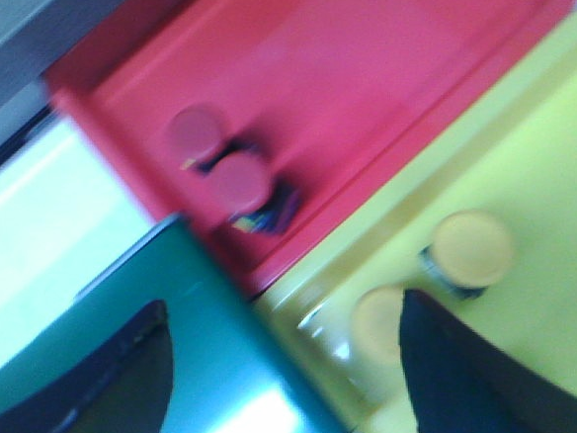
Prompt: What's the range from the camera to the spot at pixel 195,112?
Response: The spot at pixel 195,112 sits about 29.0 cm away.

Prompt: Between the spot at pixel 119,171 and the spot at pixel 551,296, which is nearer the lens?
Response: The spot at pixel 551,296, it seems.

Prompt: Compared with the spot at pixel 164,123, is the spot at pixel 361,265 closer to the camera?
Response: yes

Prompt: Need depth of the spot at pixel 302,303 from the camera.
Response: The depth is 31.2 cm.

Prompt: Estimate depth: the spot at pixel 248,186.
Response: 27.2 cm from the camera.

